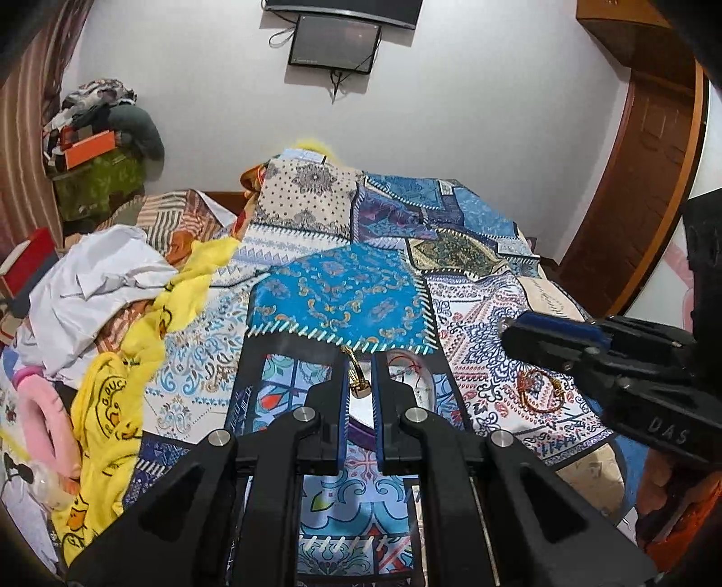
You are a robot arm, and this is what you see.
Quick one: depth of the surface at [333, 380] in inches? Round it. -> 4 inches
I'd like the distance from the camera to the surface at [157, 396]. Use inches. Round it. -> 9 inches
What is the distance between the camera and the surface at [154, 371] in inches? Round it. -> 10 inches
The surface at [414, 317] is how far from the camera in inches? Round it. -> 13 inches
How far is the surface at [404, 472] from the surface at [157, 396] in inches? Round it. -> 11 inches
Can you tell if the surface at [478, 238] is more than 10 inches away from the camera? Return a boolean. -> true
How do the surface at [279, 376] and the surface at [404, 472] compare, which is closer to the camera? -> the surface at [404, 472]
